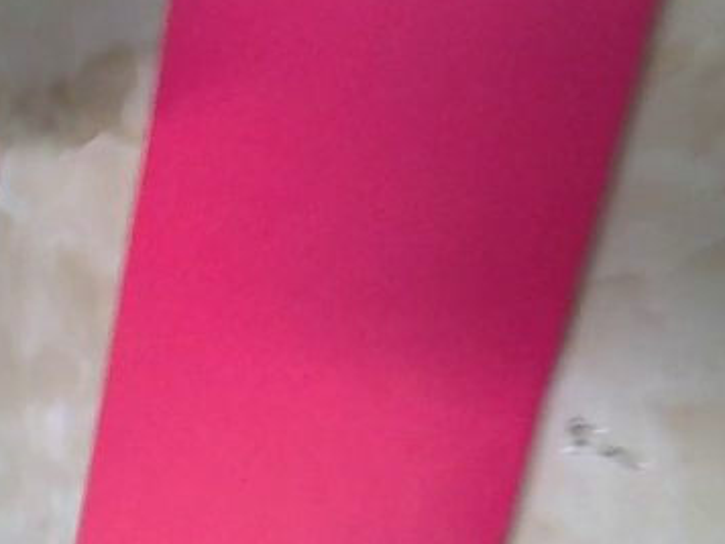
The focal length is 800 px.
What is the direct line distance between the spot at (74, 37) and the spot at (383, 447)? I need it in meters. It comes to 0.149 meters.
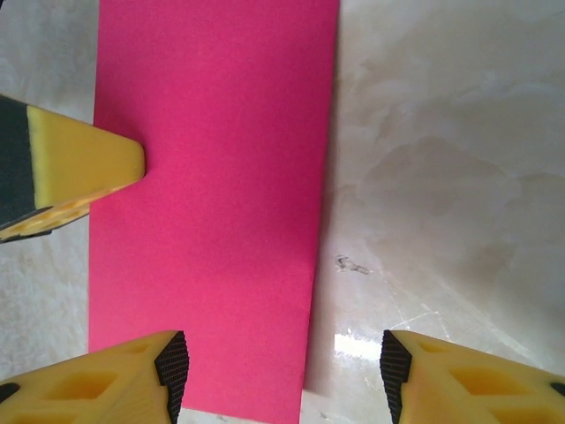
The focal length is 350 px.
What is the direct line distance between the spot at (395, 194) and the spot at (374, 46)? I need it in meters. It comes to 0.052 meters.
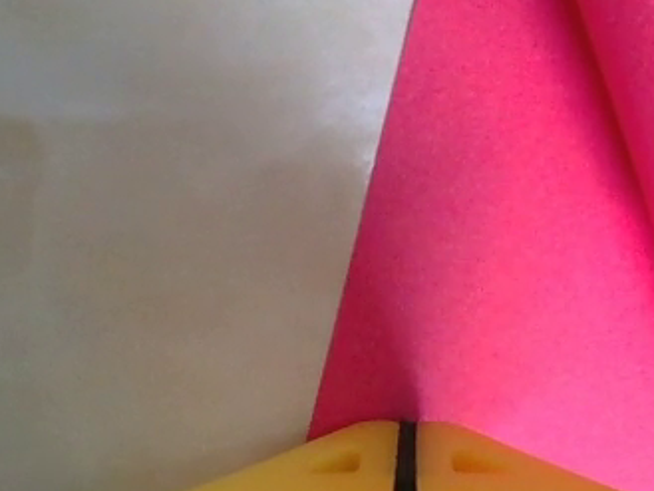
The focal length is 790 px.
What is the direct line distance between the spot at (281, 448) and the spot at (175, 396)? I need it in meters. It comes to 0.015 meters.
